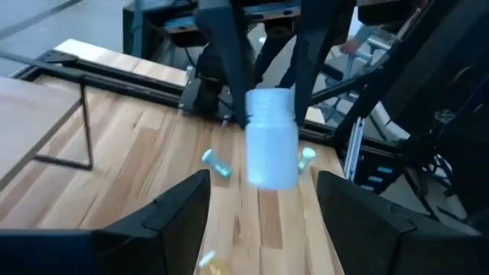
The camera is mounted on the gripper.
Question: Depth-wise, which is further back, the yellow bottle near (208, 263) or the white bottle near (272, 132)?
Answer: yellow bottle

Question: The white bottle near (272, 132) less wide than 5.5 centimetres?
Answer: yes

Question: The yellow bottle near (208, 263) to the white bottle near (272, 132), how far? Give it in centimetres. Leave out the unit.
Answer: 27.1

